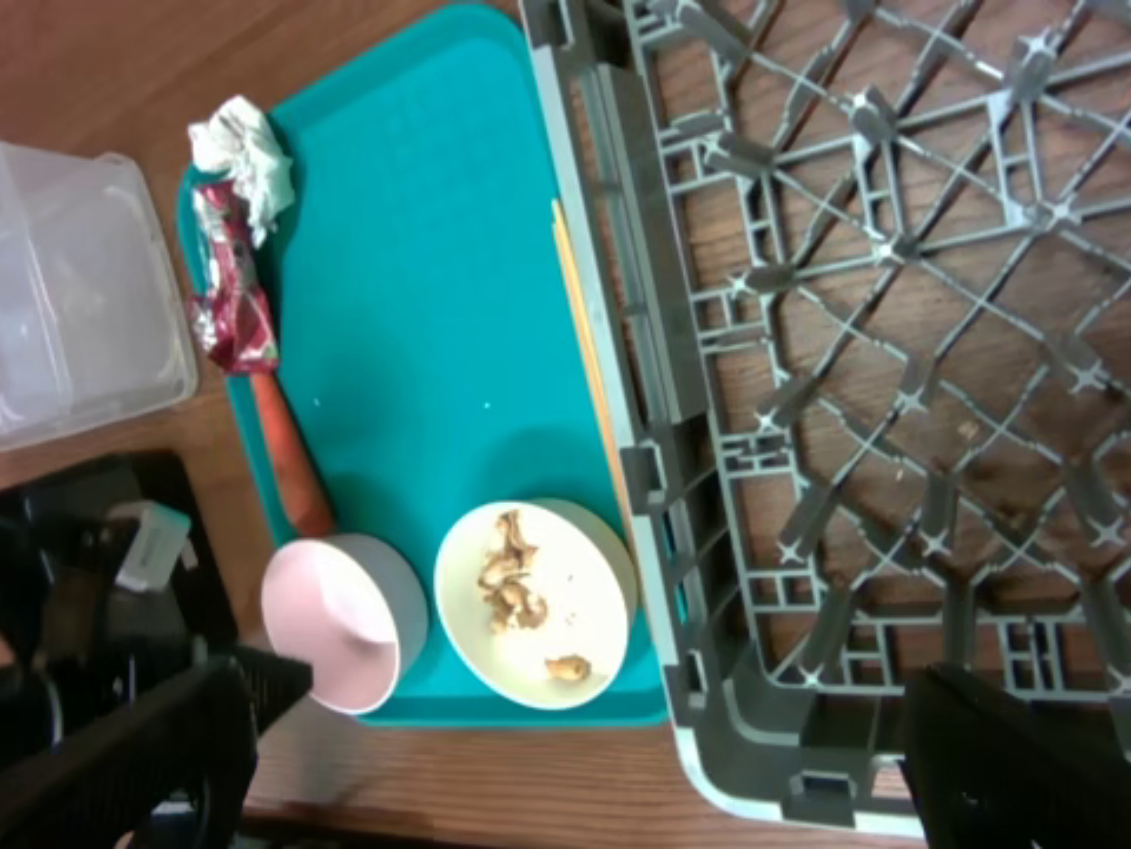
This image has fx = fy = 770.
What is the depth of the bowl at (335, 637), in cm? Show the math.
True size ~ 11.5 cm
Edges: (291, 543), (397, 678)
Apparent size = sqrt((397 - 291)**2 + (678 - 543)**2) = 172 px
Depth = focal length * true size / apparent size = 770 * 11.5 / 172 = 51.5 cm
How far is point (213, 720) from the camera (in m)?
0.085
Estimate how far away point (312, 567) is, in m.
0.513
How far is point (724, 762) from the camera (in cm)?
34.1
